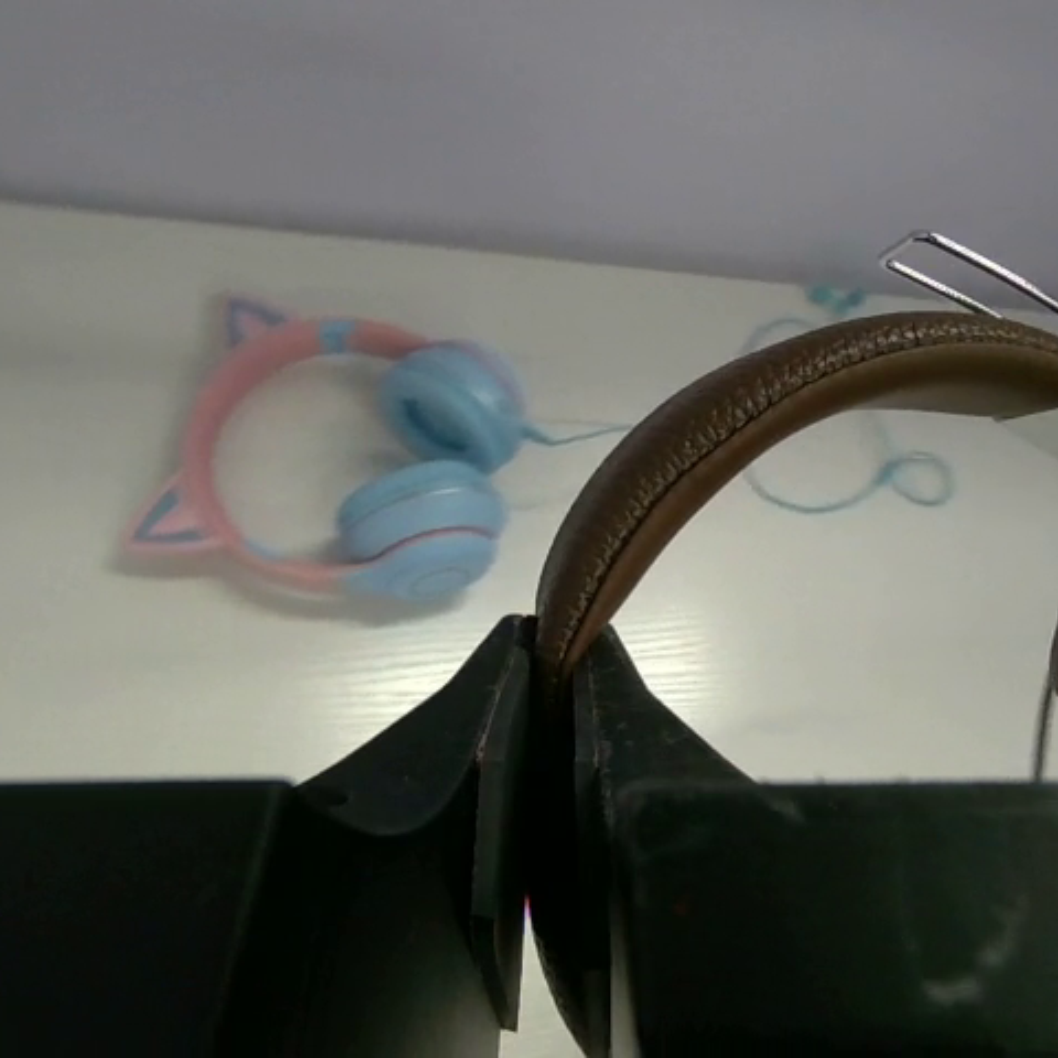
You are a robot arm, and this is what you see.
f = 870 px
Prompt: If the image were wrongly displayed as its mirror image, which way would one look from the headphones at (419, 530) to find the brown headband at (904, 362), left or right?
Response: Left.

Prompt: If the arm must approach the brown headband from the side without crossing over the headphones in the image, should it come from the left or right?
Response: Right.

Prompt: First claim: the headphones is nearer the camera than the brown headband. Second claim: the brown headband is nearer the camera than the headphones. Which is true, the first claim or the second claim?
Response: The second claim.

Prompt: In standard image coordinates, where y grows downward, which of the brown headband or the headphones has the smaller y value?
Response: The brown headband.

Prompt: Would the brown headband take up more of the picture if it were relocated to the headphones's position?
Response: No.

